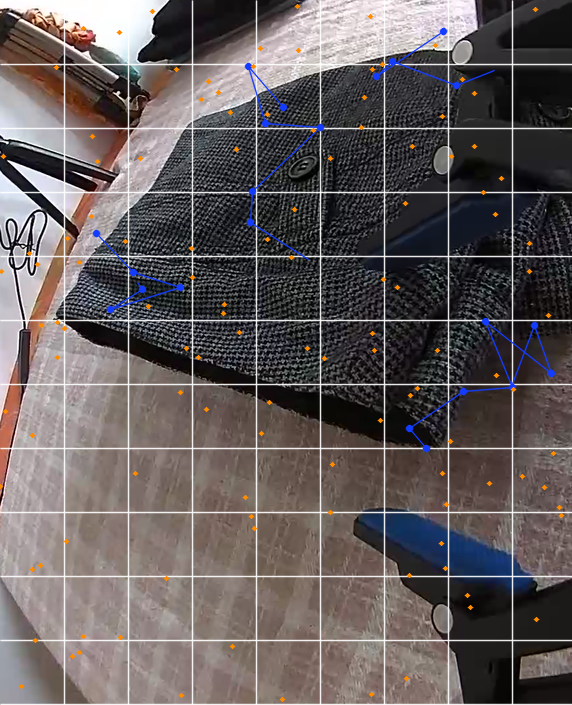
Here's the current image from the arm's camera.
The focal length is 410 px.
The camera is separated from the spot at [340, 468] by 17 centimetres.
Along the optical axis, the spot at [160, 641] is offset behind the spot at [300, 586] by 3 centimetres.
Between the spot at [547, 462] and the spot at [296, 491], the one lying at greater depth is the spot at [296, 491].
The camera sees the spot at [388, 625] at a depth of 13 centimetres.
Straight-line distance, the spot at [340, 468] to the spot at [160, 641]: 15 centimetres.
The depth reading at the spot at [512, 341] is 14 centimetres.
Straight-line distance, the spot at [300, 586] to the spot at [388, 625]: 4 centimetres.
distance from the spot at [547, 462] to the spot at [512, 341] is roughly 5 centimetres
